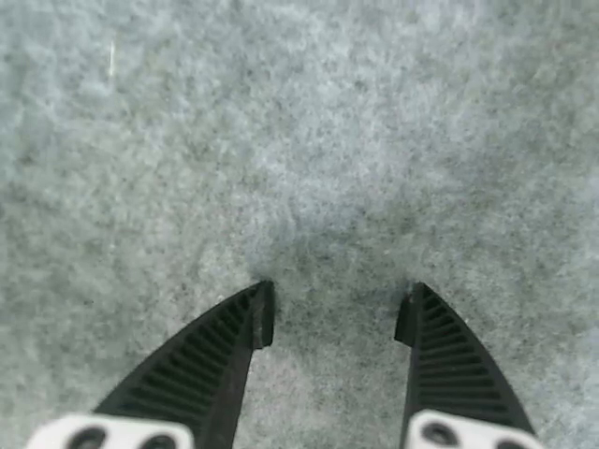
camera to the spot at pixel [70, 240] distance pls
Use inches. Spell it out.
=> four inches
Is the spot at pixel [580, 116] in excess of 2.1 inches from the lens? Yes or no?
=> yes
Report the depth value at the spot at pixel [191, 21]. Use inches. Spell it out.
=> four inches
